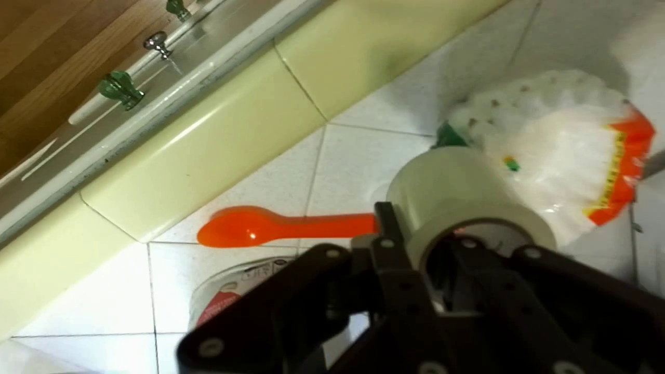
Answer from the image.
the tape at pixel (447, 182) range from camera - 14.6 cm
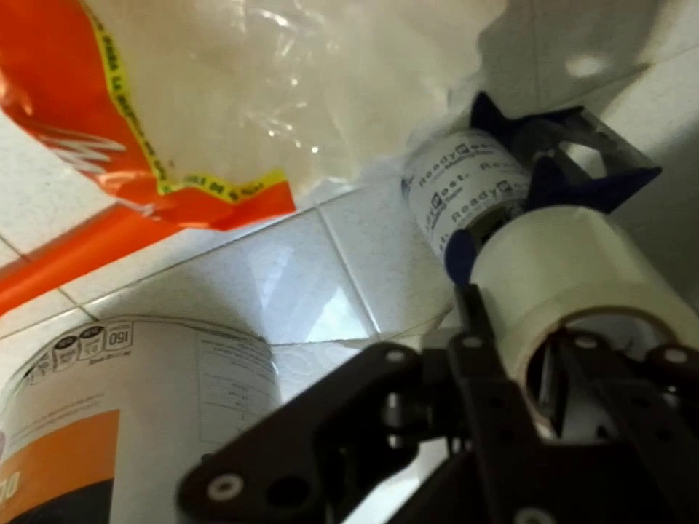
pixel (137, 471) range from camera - 19.7 cm
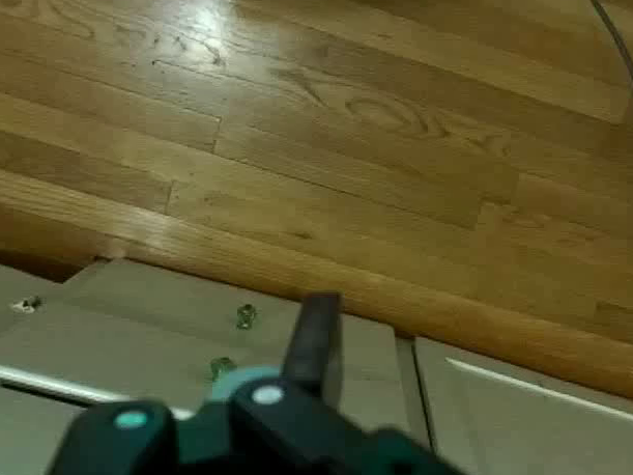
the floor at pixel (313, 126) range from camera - 119.6 cm
